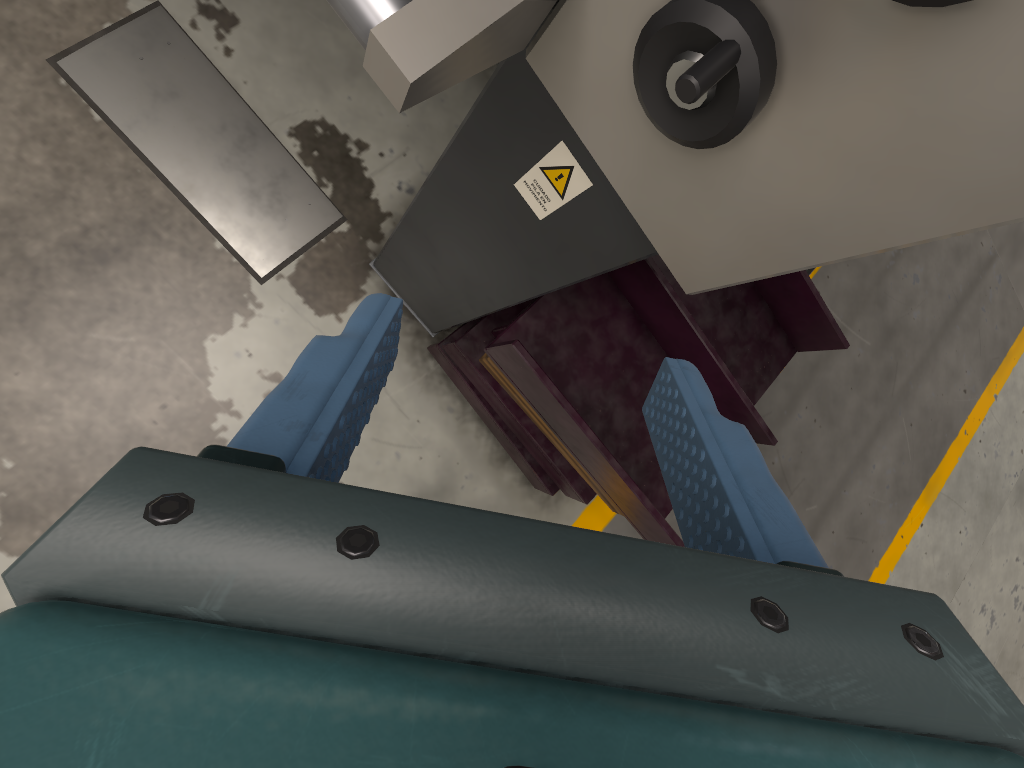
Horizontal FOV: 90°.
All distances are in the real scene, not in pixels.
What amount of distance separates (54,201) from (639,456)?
1552mm

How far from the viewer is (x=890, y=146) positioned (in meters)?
0.297

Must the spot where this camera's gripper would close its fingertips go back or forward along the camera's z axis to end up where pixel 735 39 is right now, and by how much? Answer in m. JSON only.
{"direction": "forward", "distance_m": 0.131}

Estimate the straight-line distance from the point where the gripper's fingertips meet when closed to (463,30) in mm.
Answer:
268

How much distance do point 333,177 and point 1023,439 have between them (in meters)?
3.881

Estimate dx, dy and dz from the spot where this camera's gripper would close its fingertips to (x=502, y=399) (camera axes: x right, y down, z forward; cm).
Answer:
(-3.1, 5.1, 124.5)

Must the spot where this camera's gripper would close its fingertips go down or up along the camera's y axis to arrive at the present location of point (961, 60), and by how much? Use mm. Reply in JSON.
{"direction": "up", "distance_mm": 150}

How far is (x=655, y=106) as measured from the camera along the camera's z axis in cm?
34.9

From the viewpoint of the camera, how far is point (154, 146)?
4.300 ft

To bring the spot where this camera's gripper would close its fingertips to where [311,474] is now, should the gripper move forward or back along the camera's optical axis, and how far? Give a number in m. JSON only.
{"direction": "back", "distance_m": 0.068}

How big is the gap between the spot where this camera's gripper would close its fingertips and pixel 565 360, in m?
1.031

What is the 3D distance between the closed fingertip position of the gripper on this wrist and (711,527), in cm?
7.1

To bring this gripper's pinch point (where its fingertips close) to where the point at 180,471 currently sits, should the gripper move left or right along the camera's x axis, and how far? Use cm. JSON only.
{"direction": "left", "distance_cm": 4.5}

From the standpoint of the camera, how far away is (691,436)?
0.122 meters

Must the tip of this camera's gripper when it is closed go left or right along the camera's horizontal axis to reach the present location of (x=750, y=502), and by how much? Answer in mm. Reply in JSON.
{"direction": "right", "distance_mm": 42}

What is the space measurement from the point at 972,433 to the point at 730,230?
10.804 ft

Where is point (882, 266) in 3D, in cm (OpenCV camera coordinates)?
(177.9, -56.4, 244.7)

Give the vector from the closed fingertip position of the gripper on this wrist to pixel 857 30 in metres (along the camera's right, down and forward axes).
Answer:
(0.178, -0.179, 0.118)

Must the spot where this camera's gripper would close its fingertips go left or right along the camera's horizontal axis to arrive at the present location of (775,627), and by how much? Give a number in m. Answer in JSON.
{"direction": "right", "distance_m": 0.026}

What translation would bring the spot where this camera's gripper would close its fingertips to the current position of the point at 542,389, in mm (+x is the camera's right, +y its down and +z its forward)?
(56, 19, 868)
